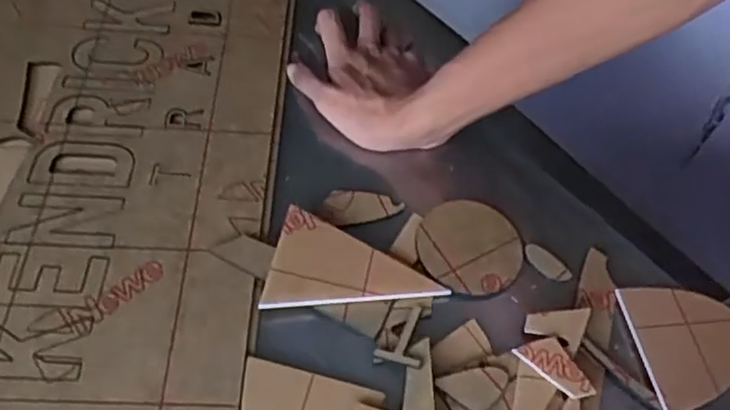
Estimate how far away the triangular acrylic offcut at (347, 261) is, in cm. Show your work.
Edges: (258, 305), (451, 292)
Actual size ≈ 12.3 cm
Size in pixels = √((451 − 258)² + (305 − 292)²) = 193 px
Focal length ≈ 660 px
Distance = focal length × actual size ÷ size in pixels = 660 × 12.3 ÷ 193 = 42.1 cm
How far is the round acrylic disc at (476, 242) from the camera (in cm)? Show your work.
Edges: (416, 247), (523, 247)
Actual size ≈ 7.2 cm
Size in pixels = 523 − 416 = 107 px
Distance = focal length × actual size ÷ size in pixels = 660 × 7.2 ÷ 107 = 44.4 cm
